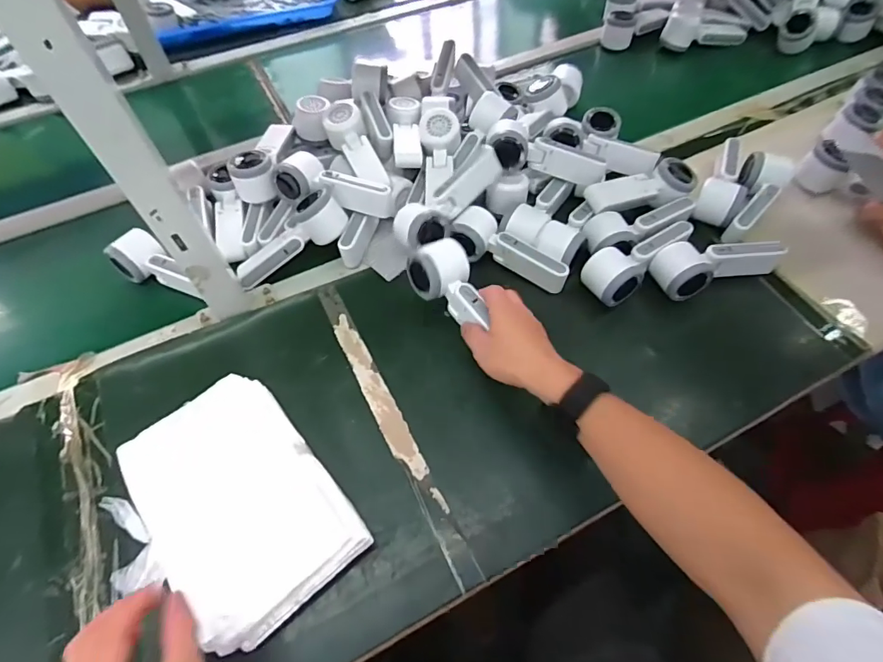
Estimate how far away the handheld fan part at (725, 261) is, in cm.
60.0
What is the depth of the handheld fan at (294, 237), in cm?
63.1
